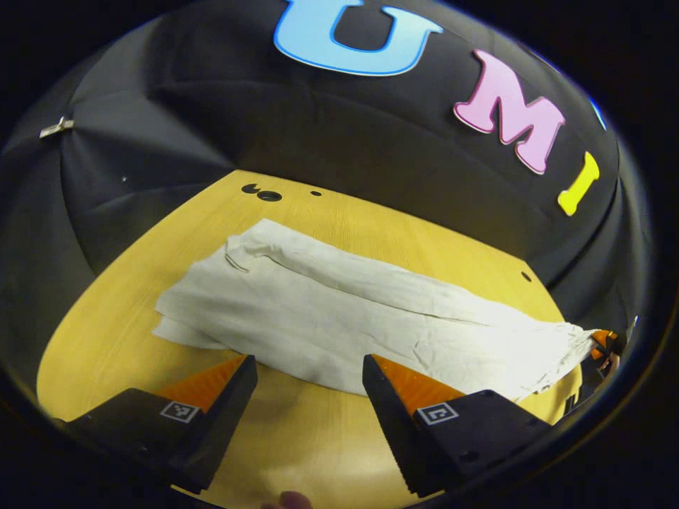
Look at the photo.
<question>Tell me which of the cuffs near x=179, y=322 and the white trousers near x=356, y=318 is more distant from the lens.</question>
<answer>white trousers</answer>
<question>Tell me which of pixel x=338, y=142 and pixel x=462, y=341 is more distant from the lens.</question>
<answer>pixel x=338, y=142</answer>
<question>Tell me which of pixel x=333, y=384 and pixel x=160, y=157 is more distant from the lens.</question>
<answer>pixel x=160, y=157</answer>
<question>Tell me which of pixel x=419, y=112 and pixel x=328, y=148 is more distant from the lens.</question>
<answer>pixel x=328, y=148</answer>
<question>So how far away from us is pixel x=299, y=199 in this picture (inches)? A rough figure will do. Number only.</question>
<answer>19</answer>
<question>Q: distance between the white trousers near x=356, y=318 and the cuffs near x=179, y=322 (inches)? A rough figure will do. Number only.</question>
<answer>7</answer>
